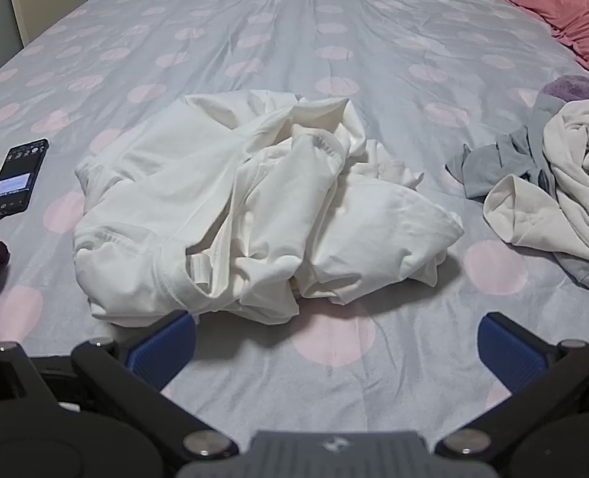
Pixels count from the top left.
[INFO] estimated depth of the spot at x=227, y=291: 32.6 centimetres.
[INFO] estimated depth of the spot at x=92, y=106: 68.0 centimetres.
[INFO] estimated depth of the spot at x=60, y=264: 43.3 centimetres.
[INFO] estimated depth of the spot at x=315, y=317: 37.9 centimetres.
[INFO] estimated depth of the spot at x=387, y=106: 62.6 centimetres.
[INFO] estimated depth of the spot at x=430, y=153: 54.1 centimetres.
